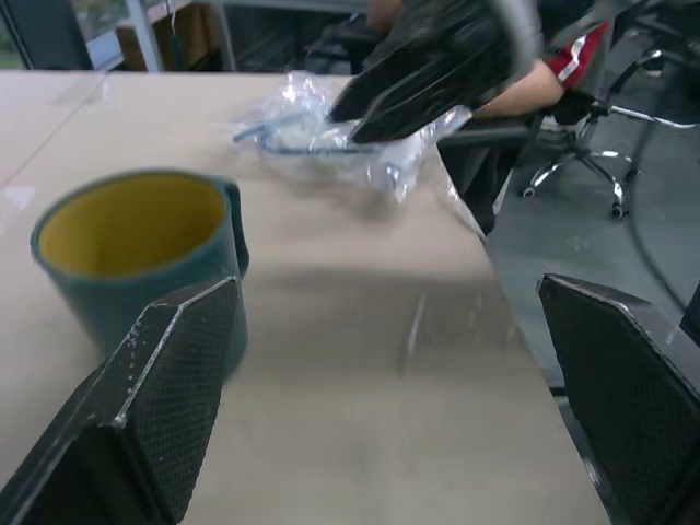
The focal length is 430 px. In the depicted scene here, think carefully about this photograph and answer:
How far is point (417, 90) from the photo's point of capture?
202 millimetres

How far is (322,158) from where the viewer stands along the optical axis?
0.390 metres

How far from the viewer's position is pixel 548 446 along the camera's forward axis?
204 mm

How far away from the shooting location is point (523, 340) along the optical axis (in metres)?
0.253

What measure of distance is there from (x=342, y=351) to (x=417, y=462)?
71 millimetres

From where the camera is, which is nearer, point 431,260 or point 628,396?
point 628,396

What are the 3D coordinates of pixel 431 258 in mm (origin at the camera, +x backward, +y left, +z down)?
(-308, -58, -4)

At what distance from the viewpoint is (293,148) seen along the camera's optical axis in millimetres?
395

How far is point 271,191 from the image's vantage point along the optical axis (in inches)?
14.25

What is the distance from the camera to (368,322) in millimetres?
259

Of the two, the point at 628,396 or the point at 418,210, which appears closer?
the point at 628,396

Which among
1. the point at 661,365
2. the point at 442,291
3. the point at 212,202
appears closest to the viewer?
the point at 661,365

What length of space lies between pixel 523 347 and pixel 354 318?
99mm

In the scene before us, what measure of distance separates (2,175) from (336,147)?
295 millimetres

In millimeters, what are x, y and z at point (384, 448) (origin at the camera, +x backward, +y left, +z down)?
(-201, -16, 87)

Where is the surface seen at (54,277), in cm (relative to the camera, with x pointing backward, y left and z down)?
(-18.0, 12.5, 0.6)

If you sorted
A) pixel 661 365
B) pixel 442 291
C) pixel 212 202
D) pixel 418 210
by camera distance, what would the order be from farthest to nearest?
pixel 418 210 → pixel 442 291 → pixel 212 202 → pixel 661 365

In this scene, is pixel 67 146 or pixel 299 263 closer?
pixel 299 263

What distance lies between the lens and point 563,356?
0.089m

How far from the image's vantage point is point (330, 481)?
0.189m

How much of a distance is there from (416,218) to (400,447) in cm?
19.0

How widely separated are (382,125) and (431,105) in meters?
0.026

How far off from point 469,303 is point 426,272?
1.48 inches
